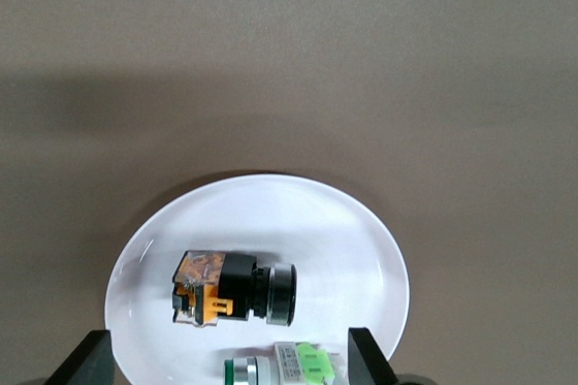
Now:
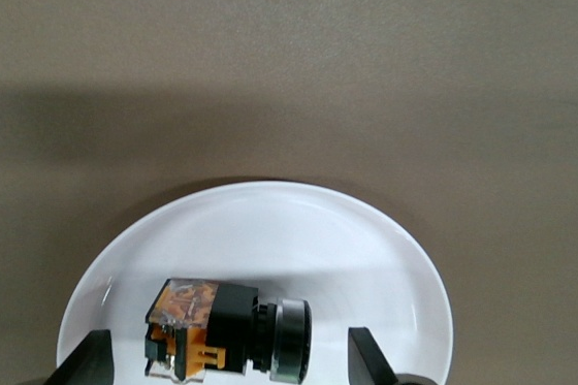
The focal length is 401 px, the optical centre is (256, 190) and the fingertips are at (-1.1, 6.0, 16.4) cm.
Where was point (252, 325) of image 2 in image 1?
[252, 283]
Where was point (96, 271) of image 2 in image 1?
[133, 245]
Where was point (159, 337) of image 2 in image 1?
[182, 292]
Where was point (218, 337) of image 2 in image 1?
[226, 291]
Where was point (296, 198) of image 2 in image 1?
[285, 186]
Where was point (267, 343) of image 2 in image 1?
[264, 295]
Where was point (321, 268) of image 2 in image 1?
[304, 238]
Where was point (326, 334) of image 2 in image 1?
[310, 287]
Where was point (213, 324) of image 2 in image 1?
[222, 283]
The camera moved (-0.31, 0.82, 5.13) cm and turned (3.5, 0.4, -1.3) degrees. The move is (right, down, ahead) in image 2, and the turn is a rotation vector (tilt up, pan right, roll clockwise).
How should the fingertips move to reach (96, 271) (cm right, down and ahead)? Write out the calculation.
Match in image 1: (133, 245)
Lens distortion: small
Corrected for the turn = (133, 245) rotated by (-3.5, -0.4, 1.3) degrees = (127, 267)
Parallax in x = 127 - 96 = 31 px
Pixels from centre = 127 - 256 = -129 px
Depth = (focal length * move right - pixels from centre * move ahead) / parallax = (401 * (-0.31) - (-129) * 5.13) / 31 = (-124.31 - (-661.77)) / 31 = 537.46 / 31 = 17.3 cm
Right of the camera = (x - centre x) * depth / focal length = (96 - 256) * 17.3 / 401 = -6.9 cm
Down from the camera = (y - centre y) * depth / focal length = (271 - 190) * 17.3 / 401 = 3.5 cm
From the fingertips = (right, down, depth) - fingertips = (-6.9, 3.5, 17.3) - (-1.1, 6.0, 16.4) = (-5.8, -2.5, 0.9) cm
Between the fingers? no
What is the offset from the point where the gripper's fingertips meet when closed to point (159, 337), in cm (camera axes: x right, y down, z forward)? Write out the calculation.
Match in image 1: (182, 292)
Lens distortion: small
Corrected for the turn = (182, 292) rotated by (-3.5, -0.4, 1.3) degrees = (175, 317)
Parallax in y = 317 - 337 = -20 px
Pixels from centre = 317 - 190 = 127 px
Depth = (focal length * move down - pixels from centre * move ahead) / parallax = (401 * 0.82 - 127 * 5.13) / (-20) = (328.82 - 651.51) / (-20) = -322.69 / (-20) = 16.1 cm
Right of the camera = (x - centre x) * depth / focal length = (159 - 256) * 16.1 / 401 = -3.9 cm
Down from the camera = (y - centre y) * depth / focal length = (337 - 190) * 16.1 / 401 = 5.9 cm
From the fingertips = (right, down, depth) - fingertips = (-3.9, 5.9, 16.1) - (-1.1, 6.0, 16.4) = (-2.8, -0.1, -0.3) cm
Between the fingers? maybe
